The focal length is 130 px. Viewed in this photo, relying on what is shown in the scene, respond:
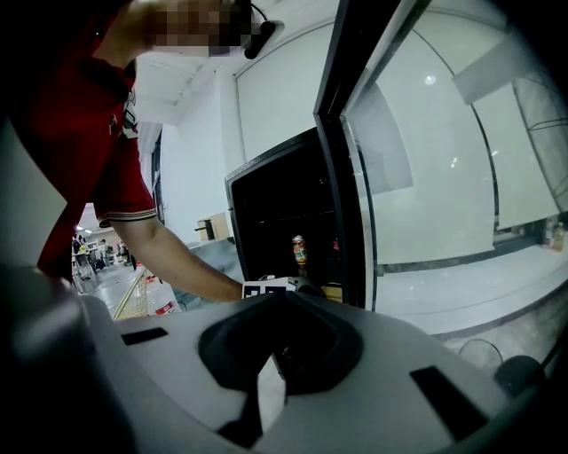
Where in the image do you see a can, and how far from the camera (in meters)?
(301,251), 0.553 meters

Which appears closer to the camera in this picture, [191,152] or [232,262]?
[232,262]

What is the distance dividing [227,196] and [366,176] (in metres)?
0.419

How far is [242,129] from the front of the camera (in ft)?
3.679

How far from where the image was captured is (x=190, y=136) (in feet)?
4.307

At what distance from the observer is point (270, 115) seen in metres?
0.941

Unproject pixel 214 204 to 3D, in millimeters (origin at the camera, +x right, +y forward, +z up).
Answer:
(-656, 1161, 195)

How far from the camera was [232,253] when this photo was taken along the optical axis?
3.181 ft

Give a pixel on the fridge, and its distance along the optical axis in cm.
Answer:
(280, 223), 46.6 cm

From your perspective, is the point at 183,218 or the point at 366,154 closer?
the point at 366,154

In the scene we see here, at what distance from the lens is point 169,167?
6.016 feet

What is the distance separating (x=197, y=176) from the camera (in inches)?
50.45

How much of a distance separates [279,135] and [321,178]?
0.883 meters

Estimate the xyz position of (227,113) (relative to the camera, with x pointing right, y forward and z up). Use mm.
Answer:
(-553, 1022, 1079)

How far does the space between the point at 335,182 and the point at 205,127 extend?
1.641 meters

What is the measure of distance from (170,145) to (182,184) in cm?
107.8

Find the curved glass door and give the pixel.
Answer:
(426, 178)

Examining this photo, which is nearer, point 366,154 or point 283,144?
point 366,154

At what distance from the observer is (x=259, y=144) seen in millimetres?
1048

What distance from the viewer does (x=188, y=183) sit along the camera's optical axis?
4.674ft
